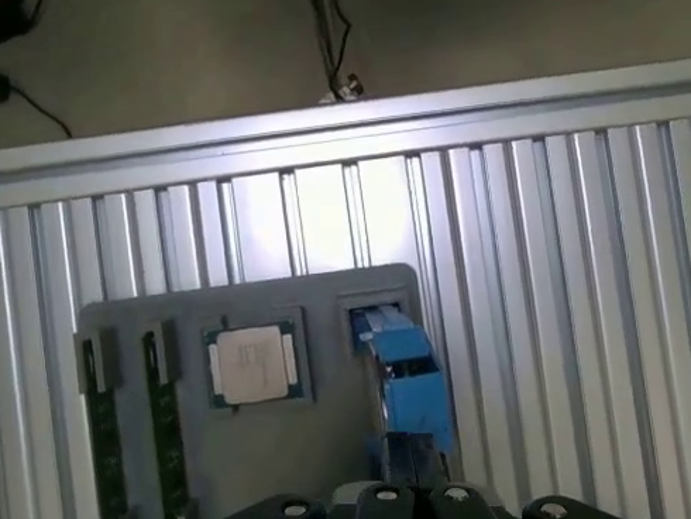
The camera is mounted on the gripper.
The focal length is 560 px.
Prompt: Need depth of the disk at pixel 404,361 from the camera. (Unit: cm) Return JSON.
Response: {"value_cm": 18.1}

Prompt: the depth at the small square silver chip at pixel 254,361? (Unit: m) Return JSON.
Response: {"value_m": 0.321}

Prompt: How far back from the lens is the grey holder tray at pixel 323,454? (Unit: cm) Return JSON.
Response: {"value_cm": 33.4}

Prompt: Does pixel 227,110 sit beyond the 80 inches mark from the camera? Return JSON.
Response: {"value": false}

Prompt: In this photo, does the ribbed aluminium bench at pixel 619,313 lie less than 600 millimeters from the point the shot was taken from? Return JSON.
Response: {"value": true}

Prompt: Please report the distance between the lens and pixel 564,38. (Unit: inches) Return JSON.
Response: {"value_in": 45.3}

